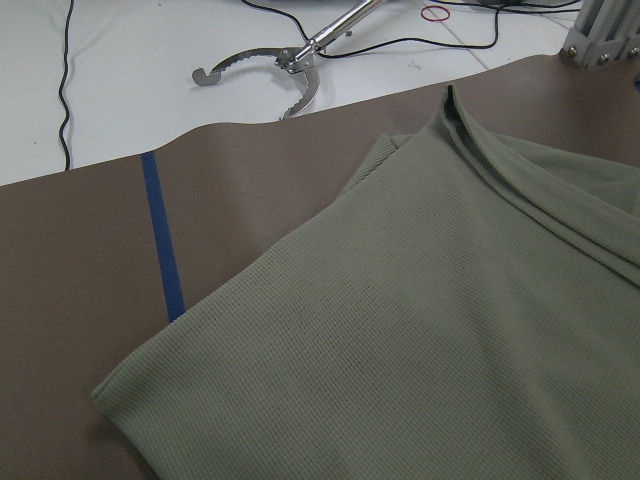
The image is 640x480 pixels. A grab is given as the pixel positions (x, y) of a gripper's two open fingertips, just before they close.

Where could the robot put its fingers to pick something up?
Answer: [[443, 138], [477, 113]]

